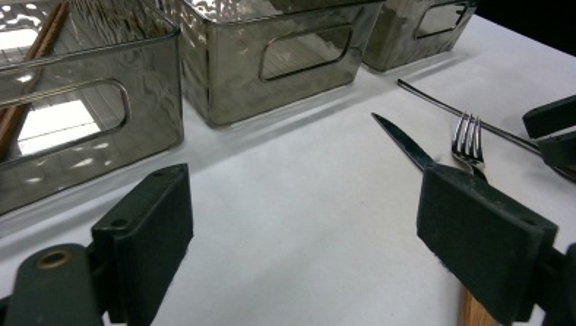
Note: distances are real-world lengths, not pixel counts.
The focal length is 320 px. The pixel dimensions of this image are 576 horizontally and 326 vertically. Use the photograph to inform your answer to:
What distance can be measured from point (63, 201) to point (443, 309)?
202mm

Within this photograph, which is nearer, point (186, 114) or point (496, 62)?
point (186, 114)

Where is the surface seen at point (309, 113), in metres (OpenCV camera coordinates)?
(0.017, -0.039, 0.250)

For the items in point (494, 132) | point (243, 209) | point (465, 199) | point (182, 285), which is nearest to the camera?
point (465, 199)

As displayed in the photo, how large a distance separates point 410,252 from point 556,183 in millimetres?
152

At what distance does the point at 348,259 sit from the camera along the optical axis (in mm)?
168

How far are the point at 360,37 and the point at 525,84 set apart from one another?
0.231 meters

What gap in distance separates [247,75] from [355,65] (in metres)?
0.115

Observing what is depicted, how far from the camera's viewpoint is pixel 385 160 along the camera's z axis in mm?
227

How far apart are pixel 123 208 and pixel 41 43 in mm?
261

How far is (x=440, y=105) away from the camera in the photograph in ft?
0.959

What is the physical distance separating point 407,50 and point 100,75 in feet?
0.911

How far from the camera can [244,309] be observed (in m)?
0.142

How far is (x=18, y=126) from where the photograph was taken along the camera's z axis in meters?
0.188

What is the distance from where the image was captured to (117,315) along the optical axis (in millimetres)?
67

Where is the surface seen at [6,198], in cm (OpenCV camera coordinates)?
(-13.2, 1.7, 14.4)

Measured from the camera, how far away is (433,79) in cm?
32.6

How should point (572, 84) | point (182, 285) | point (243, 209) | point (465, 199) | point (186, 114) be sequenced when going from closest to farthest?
point (465, 199) → point (182, 285) → point (243, 209) → point (186, 114) → point (572, 84)

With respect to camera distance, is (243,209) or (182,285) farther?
(243,209)

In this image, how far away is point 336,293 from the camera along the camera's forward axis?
15.4 centimetres

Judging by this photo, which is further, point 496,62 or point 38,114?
point 496,62

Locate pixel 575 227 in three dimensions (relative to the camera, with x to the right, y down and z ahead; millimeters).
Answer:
(190, 42, 214)

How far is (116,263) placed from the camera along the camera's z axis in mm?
62
